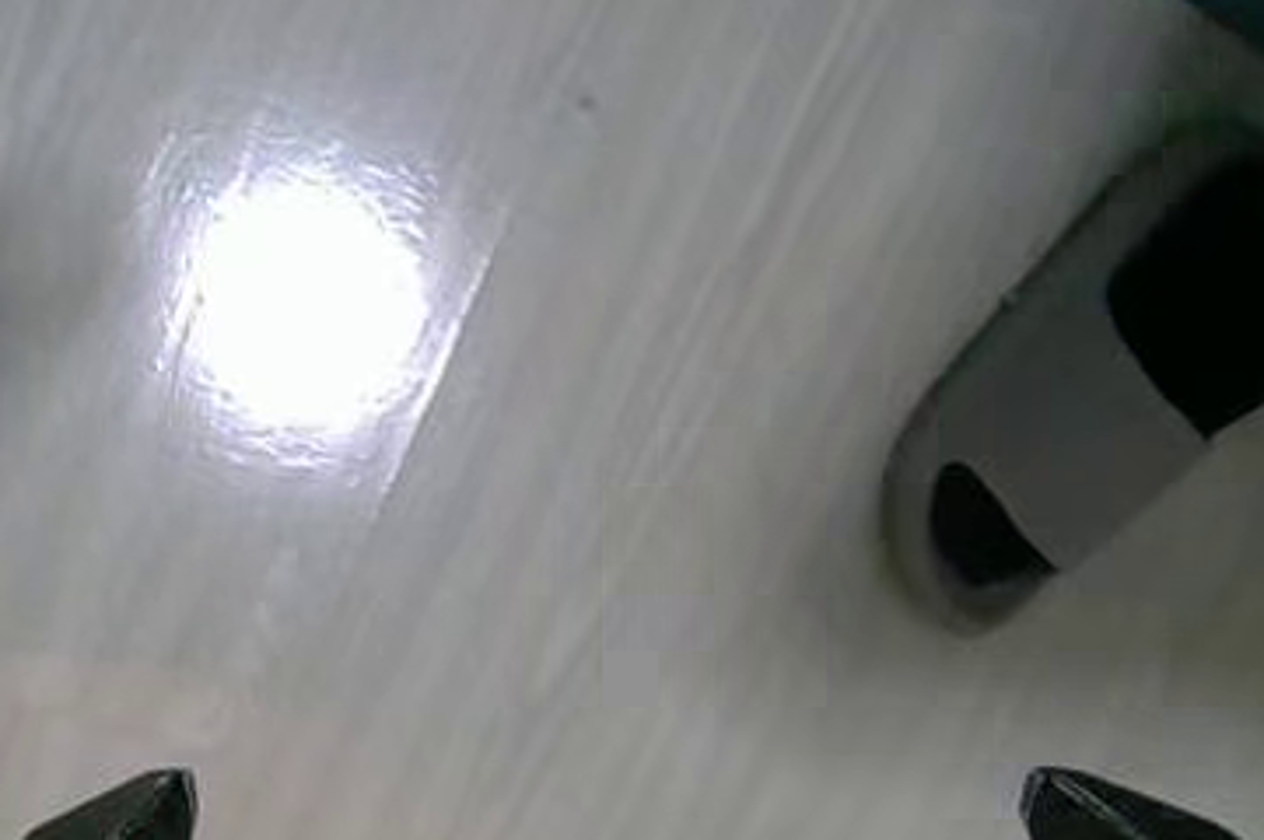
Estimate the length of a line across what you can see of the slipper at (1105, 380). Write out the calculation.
Physical size ≈ 10.5 cm
Opposite edges: (1010, 294), (1194, 461)
Apparent size = √((1194 − 1010)² + (461 − 294)²) = 248 px
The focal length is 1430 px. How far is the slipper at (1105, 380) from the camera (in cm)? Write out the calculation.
Distance from the camera = focal length × physical size / apparent size = 1430 × 10.5 / 248 = 60.5 cm
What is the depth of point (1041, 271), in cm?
62.2
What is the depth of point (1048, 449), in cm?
60.6
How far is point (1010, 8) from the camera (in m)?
0.591
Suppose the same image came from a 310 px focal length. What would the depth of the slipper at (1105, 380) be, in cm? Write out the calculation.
Distance from the camera = focal length × physical size / apparent size = 310 × 10.5 / 248 = 13.1 cm
